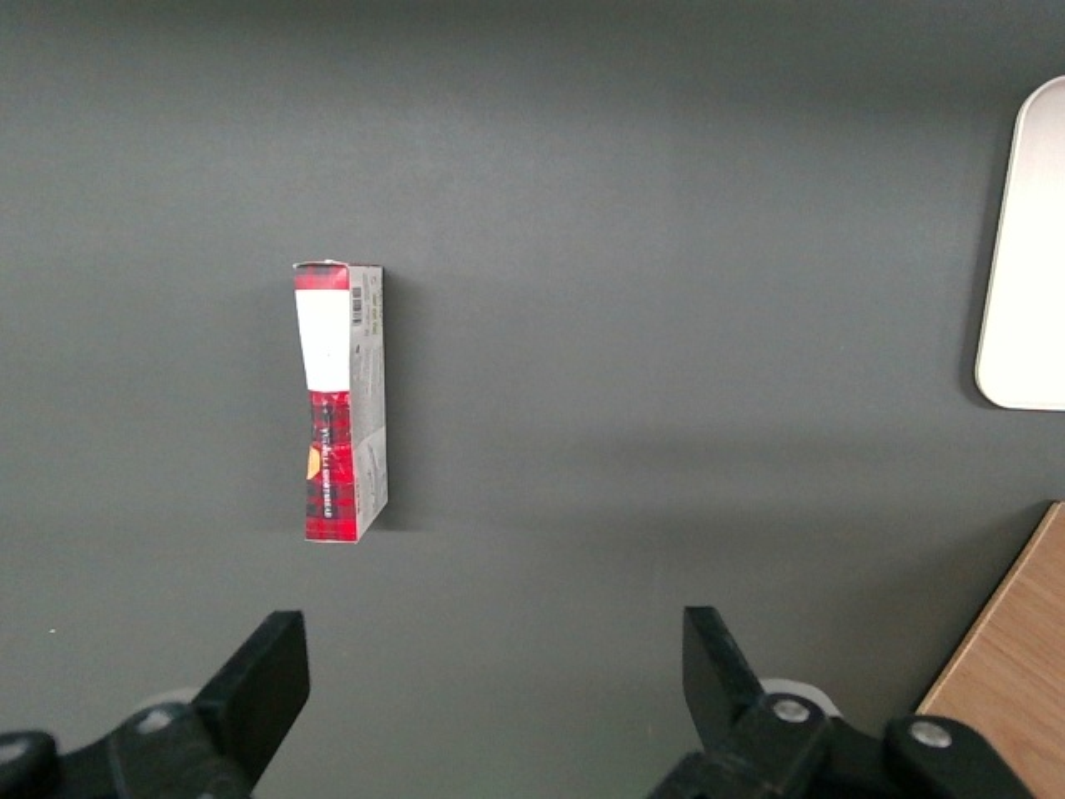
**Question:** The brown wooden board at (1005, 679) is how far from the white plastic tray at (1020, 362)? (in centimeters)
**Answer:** 26.8

